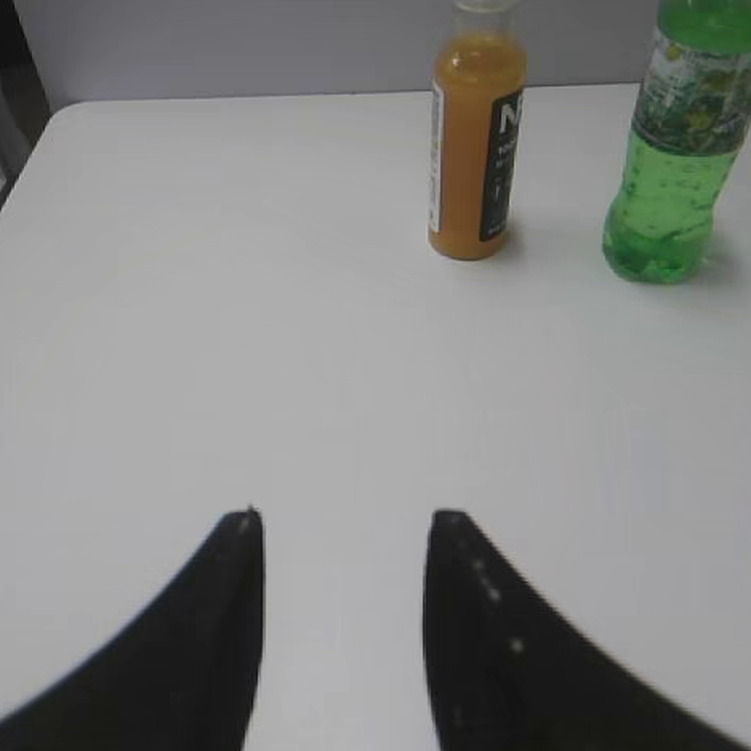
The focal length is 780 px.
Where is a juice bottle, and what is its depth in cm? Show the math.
Position in the image: (476, 136)
Edge pixels: (431, 128), (519, 131)
Size in pixels = √((519 − 431)² + (131 − 128)²) = 88 px
Physical size ≈ 4.9 cm
Distance from the camera = focal length × physical size / size in pixels = 780 × 4.9 / 88 = 43.4 cm
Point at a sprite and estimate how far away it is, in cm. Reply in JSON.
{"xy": [686, 152], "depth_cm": 40.7}
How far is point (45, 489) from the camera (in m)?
0.393
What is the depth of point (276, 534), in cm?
37.3
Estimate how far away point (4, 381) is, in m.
0.443
